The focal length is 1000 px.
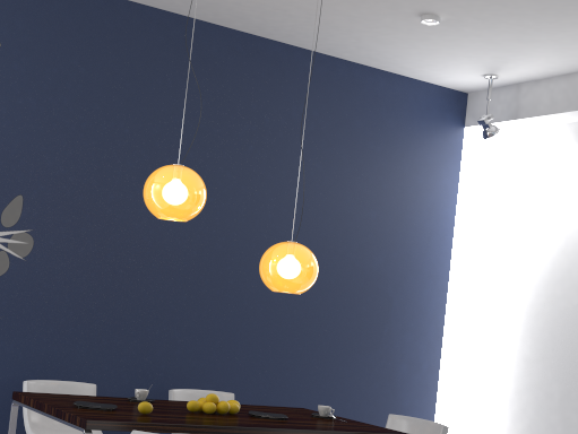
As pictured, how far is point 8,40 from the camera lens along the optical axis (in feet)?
21.9

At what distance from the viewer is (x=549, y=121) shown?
8.39 metres

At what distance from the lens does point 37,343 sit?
6.72m

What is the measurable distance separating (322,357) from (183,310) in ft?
4.35

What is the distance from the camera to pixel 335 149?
8154 mm

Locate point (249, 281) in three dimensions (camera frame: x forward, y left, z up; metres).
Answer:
(7.67, 0.30, -0.50)

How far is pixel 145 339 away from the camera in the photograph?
717 cm

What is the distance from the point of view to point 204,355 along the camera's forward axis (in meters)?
7.44

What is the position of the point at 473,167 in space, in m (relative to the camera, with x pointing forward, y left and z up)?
(9.20, -1.65, 0.44)

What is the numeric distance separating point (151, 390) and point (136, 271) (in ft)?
2.87

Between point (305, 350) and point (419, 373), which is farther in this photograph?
point (419, 373)

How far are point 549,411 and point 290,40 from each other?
3571 mm

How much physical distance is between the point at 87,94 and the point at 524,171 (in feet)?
12.5

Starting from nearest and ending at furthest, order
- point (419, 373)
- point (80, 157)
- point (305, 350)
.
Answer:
point (80, 157) → point (305, 350) → point (419, 373)

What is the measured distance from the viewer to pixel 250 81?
25.3 feet

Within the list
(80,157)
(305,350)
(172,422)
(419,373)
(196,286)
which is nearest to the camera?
(172,422)

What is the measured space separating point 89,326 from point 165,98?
174 cm

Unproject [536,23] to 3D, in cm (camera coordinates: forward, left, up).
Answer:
(686, -163, 128)

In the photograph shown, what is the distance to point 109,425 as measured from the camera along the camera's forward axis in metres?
4.77

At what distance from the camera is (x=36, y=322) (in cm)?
672

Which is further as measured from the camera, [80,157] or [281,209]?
[281,209]

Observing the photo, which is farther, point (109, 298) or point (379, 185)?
point (379, 185)

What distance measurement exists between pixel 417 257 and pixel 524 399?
4.78ft
